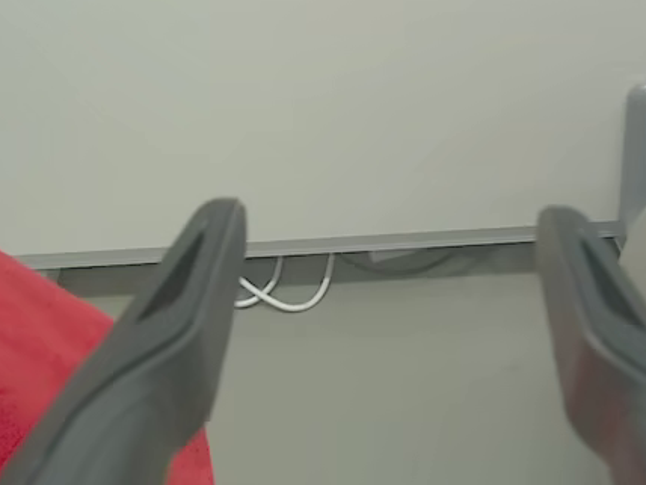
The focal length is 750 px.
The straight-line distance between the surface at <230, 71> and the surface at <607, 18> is 35cm.
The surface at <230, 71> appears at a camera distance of 71cm.
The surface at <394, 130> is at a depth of 73cm.
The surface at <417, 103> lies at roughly 71cm from the camera.
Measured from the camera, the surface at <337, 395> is 74cm away.
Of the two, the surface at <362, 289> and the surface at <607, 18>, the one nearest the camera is the surface at <607, 18>.
